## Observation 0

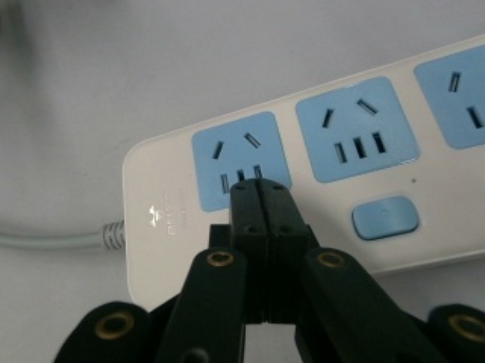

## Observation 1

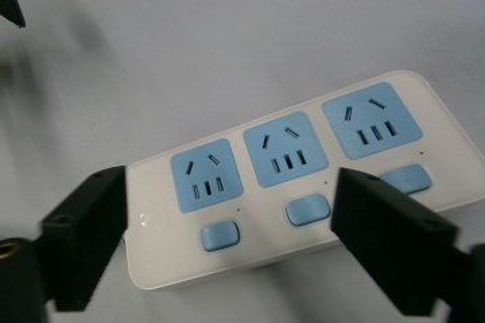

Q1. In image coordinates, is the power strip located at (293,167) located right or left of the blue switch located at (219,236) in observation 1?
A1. Right.

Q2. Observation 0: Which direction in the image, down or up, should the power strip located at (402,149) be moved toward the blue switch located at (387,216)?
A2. Down.

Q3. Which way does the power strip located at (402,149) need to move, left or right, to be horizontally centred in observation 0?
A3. Left.

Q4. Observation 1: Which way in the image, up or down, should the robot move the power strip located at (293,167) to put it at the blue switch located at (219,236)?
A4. Down.

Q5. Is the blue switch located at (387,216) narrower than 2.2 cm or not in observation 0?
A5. Yes.

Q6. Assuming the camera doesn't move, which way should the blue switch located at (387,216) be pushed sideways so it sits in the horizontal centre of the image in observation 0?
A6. Left.

